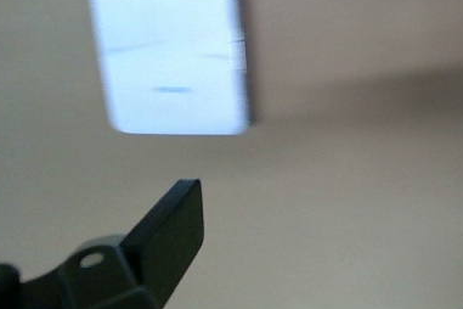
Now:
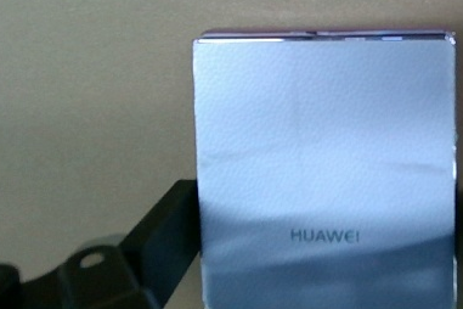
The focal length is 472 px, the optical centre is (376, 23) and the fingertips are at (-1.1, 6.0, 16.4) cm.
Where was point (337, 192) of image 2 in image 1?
[175, 68]
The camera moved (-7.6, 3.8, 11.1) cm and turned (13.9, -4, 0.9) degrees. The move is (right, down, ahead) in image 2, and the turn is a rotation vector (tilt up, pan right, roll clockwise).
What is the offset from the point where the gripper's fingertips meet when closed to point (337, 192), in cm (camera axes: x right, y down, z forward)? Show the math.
Same point in image 1: (175, 68)
Lens distortion: small
Corrected for the turn = (175, 68) rotated by (-13.9, 4, -0.9) degrees = (205, 189)
Parallax in x = 205 - 337 = -132 px
Pixels from centre = 205 - 376 = -171 px
Depth = (focal length · move right - pixels from centre · move ahead) / parallax = (472 · (-7.6) - (-171) · 11.1) / (-132) = (-3587.2 - (-1898.1)) / (-132) = -1689.1 / (-132) = 12.8 cm
Right of the camera = (x - centre x) · depth / focal length = (337 - 376) · 12.8 / 472 = -1.1 cm
Down from the camera = (y - centre y) · depth / focal length = (192 - 23) · 12.8 / 472 = 4.6 cm
Offset = (right, down, depth) - fingertips = (-1.1, 4.6, 12.8) - (-1.1, 6.0, 16.4) = (0.0, -1.4, -3.6) cm
If I closed now, would that point be between the fingertips? maybe
